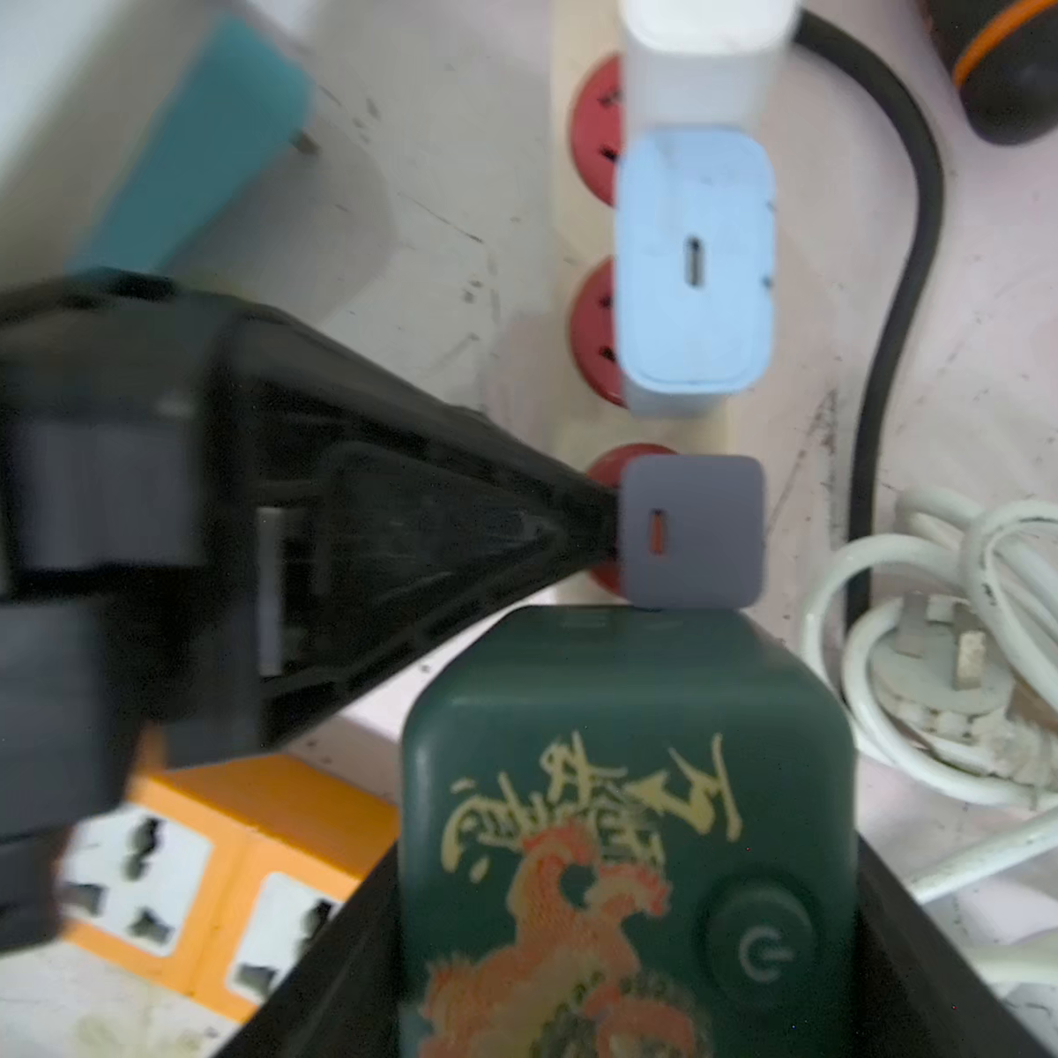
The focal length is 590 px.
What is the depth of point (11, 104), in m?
0.068
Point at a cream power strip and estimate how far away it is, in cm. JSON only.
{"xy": [568, 229], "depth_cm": 17.0}
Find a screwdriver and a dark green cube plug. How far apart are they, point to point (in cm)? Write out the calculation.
Screwdriver: at (1009, 54), depth ≈ 14.5 cm
Dark green cube plug: at (605, 778), depth ≈ 7.0 cm
Offset across the image ≈ 16.6 cm
Depth offset = 14.5 - 7.0 = 7.5 cm
Total distance = √(offset across the image² + depth offset²) = √(16.6² + 7.5²) = 18.2 cm
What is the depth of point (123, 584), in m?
0.071
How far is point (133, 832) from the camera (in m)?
0.156
